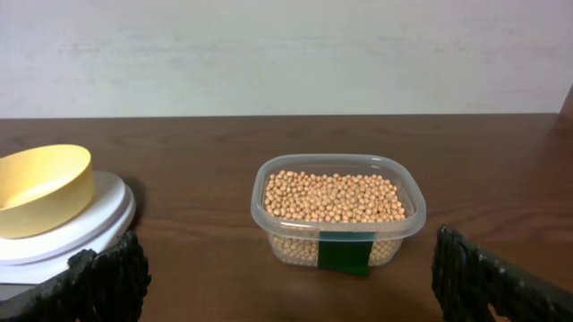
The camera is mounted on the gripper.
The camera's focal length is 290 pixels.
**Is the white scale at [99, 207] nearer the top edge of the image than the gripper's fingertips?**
Yes.

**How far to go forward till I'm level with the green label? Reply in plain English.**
The approach-axis offset between the TCP and the green label is 13.5 centimetres.

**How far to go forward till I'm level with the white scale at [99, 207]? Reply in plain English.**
The approach-axis offset between the TCP and the white scale is 19.1 centimetres.

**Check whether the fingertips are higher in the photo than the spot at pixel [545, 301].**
Yes.

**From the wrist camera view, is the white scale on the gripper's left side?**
yes

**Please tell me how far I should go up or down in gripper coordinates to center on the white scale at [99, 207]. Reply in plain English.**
In the gripper's frame, the vertical correction needed to align with the white scale at [99, 207] is 10.8 centimetres down.

